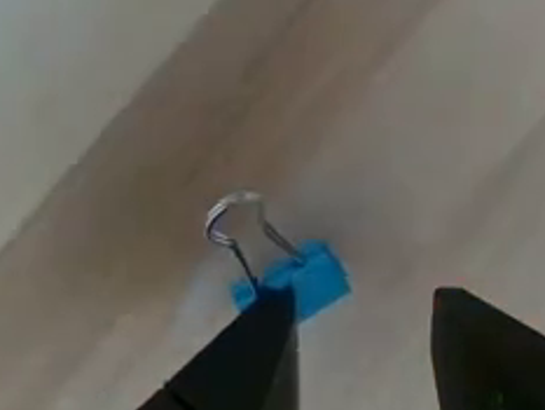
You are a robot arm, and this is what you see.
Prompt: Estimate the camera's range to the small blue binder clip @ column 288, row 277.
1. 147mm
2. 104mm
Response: 2

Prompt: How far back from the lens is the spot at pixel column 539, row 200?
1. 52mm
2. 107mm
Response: 2

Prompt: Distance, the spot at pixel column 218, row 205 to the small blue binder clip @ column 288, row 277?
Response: 14mm.

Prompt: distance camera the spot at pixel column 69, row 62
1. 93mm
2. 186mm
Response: 1

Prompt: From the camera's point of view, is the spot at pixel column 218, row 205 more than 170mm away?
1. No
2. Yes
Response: 1

